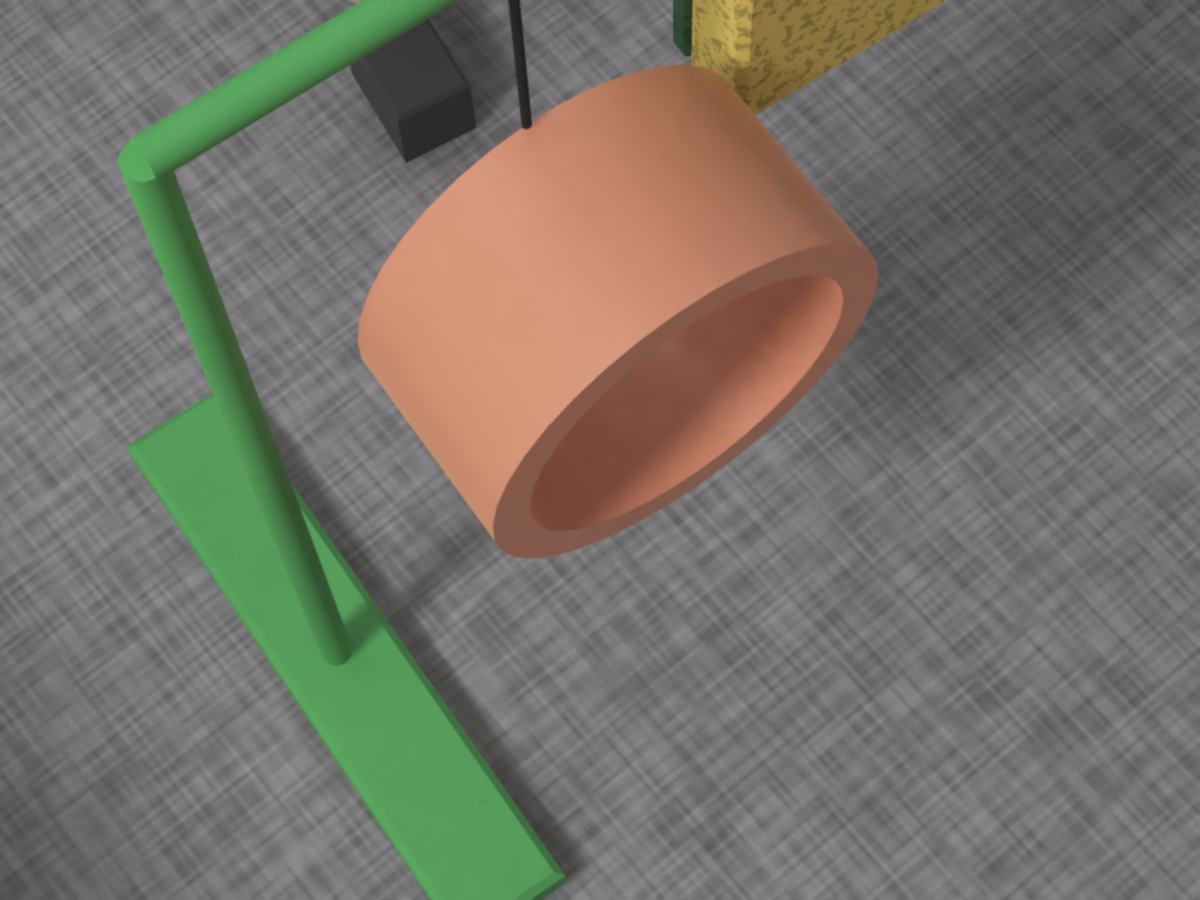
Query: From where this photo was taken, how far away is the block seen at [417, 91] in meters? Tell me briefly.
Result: 0.681 m from the camera.
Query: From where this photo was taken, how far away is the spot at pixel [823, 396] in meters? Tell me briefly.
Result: 0.671 m from the camera.
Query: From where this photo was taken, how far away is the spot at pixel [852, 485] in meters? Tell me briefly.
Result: 0.661 m from the camera.
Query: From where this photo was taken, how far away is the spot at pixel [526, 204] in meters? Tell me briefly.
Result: 0.465 m from the camera.
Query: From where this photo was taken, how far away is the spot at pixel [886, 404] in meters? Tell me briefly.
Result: 0.670 m from the camera.
